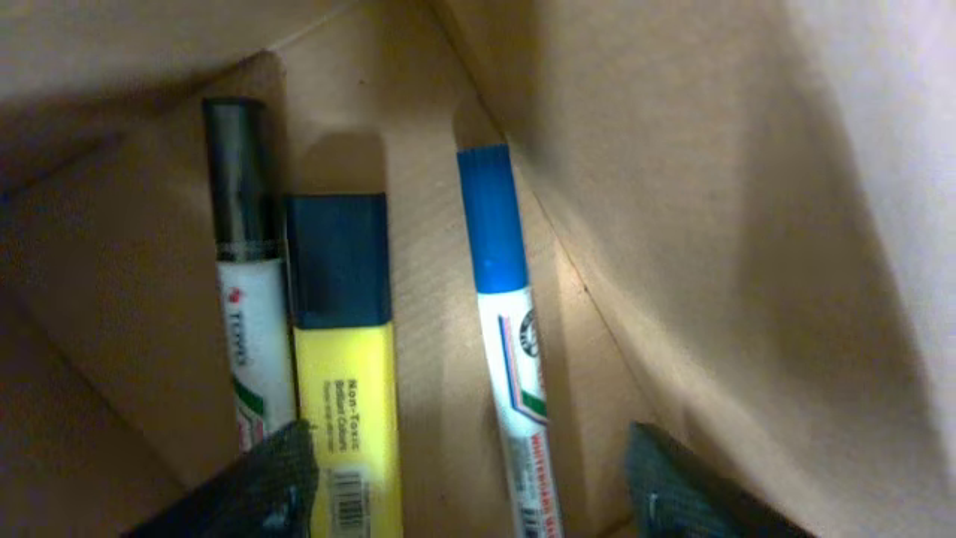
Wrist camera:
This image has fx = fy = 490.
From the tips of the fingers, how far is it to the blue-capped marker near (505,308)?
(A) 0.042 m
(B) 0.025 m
A
